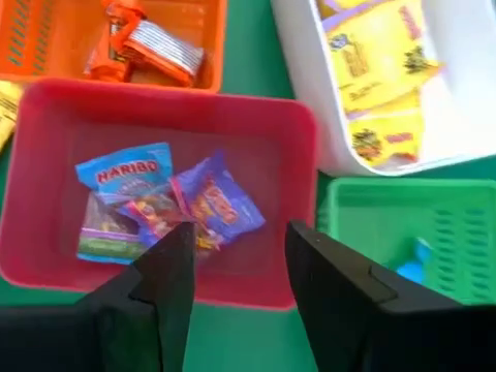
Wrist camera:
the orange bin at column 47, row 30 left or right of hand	left
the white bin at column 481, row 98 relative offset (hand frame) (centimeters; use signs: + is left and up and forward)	-18.6, 3.0, 14.9
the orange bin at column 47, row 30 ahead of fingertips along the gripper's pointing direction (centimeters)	19.5
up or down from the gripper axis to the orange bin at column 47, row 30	up
